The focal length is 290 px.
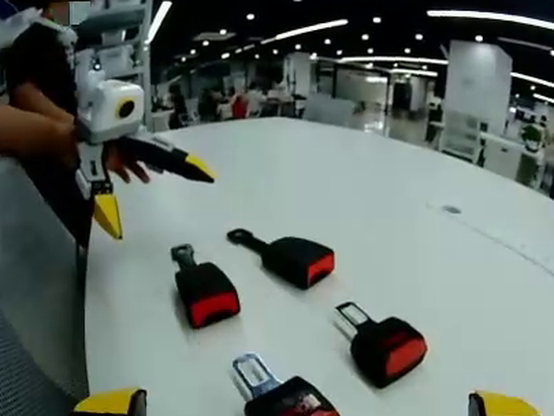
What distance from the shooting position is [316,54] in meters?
6.09

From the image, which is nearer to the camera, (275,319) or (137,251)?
(275,319)

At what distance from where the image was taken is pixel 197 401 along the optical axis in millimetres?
175

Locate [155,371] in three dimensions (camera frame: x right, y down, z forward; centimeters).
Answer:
(-10.5, 13.1, 19.9)

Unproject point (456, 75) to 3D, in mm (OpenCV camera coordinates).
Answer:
(2998, -2447, 3996)

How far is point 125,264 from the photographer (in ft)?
1.12

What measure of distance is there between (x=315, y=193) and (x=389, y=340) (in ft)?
1.29

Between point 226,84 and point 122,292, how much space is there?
260.16 inches

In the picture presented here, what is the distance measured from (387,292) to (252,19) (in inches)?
256.32

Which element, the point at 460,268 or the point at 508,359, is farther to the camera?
the point at 460,268

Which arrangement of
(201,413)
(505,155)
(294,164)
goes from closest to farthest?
(201,413)
(294,164)
(505,155)

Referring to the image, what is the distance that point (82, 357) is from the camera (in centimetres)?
21.8

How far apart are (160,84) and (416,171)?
20.682 feet

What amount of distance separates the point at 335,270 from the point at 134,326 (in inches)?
9.11

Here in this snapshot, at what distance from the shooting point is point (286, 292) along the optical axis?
0.967ft

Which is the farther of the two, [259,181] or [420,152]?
[420,152]

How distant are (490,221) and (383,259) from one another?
322mm

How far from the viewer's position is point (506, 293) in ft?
0.90

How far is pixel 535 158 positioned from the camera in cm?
211.0

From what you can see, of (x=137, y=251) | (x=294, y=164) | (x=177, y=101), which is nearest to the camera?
(x=137, y=251)

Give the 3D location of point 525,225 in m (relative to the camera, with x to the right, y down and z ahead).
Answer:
(0.546, 0.011, 0.470)

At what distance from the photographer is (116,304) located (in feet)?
0.90

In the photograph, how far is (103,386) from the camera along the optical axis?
0.581 feet
